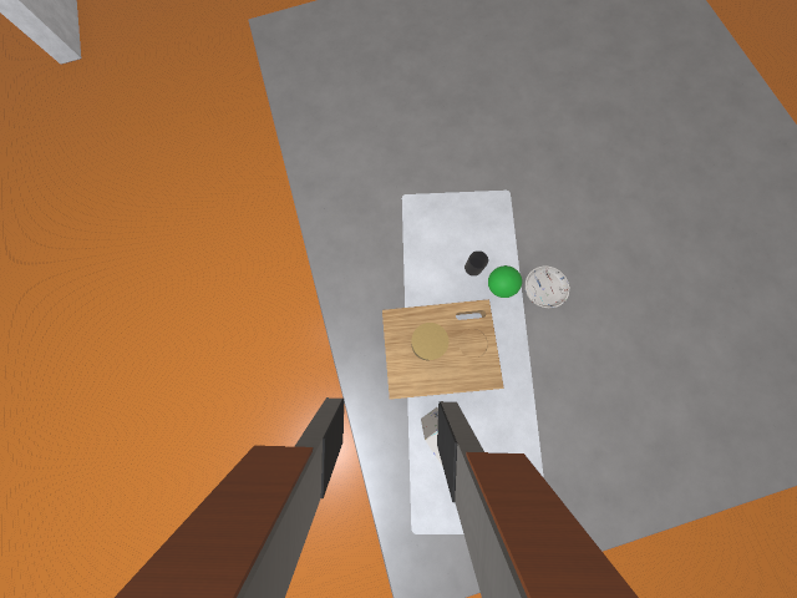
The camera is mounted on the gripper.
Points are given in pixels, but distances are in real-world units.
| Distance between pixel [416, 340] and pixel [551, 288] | 28 centimeters |
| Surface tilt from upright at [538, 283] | 90 deg |
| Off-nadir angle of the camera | 13 deg |
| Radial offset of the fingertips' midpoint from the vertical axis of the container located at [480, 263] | 24 centimeters |
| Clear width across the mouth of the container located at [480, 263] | 3 centimeters |
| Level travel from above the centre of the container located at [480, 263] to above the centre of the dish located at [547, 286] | 13 centimeters |
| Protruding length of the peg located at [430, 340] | 7 centimeters |
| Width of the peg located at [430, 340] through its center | 5 centimeters |
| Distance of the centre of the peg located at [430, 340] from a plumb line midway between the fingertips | 7 centimeters |
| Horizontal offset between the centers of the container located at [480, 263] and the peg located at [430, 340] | 17 centimeters |
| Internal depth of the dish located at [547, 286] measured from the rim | 1 centimeter |
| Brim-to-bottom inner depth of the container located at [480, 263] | 3 centimeters |
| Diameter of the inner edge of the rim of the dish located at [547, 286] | 7 centimeters |
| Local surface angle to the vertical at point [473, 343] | 90 deg |
